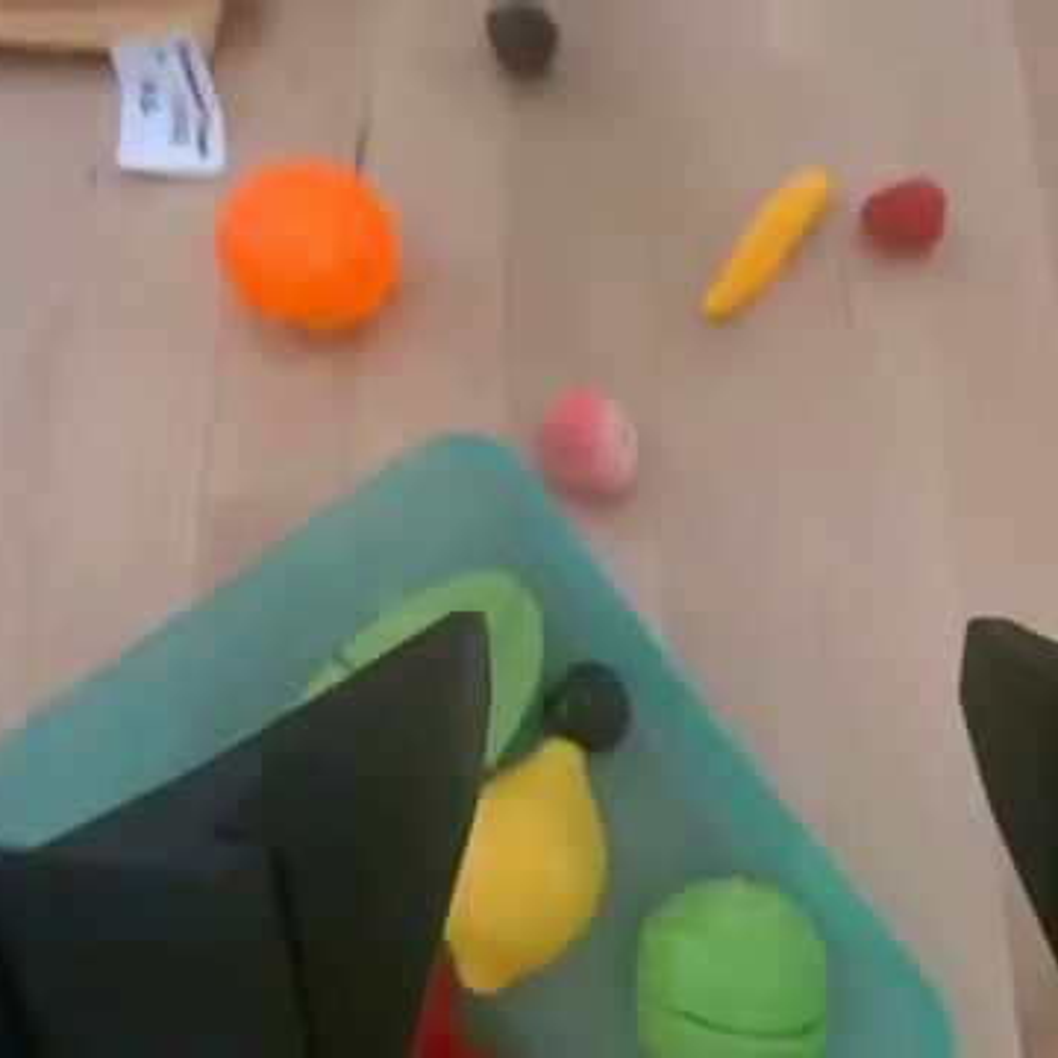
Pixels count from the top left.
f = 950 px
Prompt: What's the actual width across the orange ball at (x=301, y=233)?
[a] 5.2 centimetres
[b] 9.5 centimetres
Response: a

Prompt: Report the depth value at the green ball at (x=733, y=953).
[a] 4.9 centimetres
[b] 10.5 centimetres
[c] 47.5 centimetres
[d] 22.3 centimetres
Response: d

